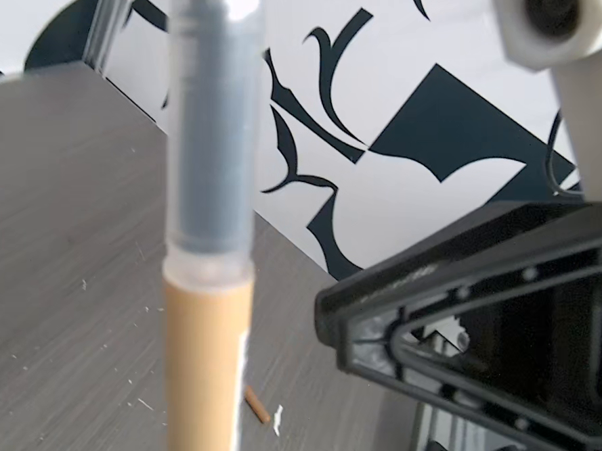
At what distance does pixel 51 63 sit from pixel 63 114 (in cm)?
15.1

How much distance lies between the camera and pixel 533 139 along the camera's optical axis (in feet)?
2.153

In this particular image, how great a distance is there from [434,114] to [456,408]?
0.588m

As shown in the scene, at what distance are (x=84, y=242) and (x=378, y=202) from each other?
1.455ft

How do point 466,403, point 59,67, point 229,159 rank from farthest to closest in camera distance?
point 59,67
point 466,403
point 229,159

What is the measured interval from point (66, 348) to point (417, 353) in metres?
0.362

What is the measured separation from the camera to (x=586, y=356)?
0.136 m

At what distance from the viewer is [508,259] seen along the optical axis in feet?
0.425

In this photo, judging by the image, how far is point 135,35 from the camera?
75.9cm

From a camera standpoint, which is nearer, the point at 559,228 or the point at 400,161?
the point at 559,228

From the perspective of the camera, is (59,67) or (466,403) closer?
(466,403)

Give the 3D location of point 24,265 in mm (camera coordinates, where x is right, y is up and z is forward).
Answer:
(-281, -37, 412)

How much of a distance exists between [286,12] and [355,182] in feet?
0.835

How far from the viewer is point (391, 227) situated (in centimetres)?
74.7

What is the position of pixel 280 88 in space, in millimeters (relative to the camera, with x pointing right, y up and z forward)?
(-37, 196, 720)

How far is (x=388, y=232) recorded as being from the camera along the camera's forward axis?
0.753 metres

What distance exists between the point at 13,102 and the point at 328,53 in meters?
0.449

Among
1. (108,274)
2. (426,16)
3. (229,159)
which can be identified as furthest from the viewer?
(426,16)

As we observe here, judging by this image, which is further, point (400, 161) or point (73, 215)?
point (400, 161)

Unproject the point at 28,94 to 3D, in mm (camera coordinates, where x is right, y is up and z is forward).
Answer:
(-393, 180, 595)

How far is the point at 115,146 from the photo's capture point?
0.632 metres

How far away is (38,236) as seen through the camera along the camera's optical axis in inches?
17.54

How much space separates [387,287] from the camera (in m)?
0.147
